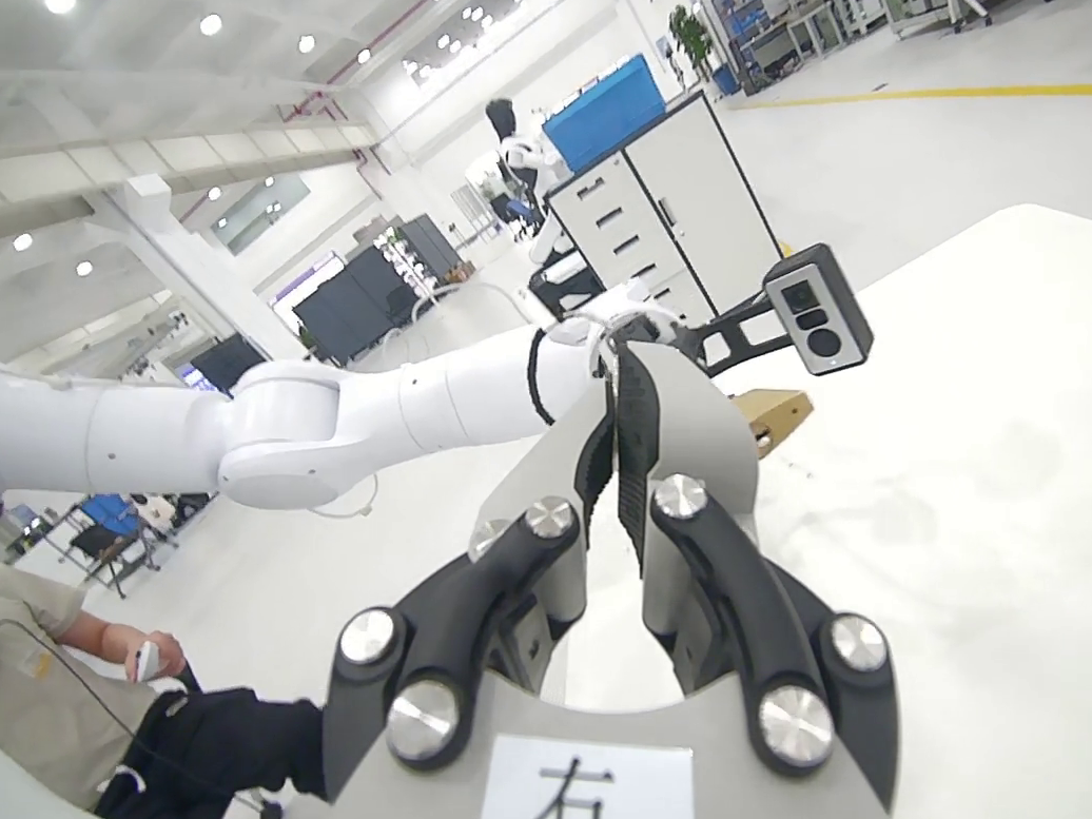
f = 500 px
Please, the length of the blue box at x=602, y=111? Answer in a sentence.
=> End to end, the blue box at x=602, y=111 spans about 0.45 m.
Not the length, the width: how wide is the blue box at x=602, y=111? Answer in a sentence.
=> The estimated width of the blue box at x=602, y=111 is 0.23 m.
hey which is further back, the plant at x=690, y=39 or the white cabinet at x=674, y=206
Answer in a sentence.
=> Comparing how far the plant at x=690, y=39 and the white cabinet at x=674, y=206 are from the camera, the farther is the plant.
Could you estimate how far the blue box at x=602, y=111 is from the camera? Answer in a sentence.
=> Seen from the camera, the blue box at x=602, y=111 lies at a depth of 1.88 m.
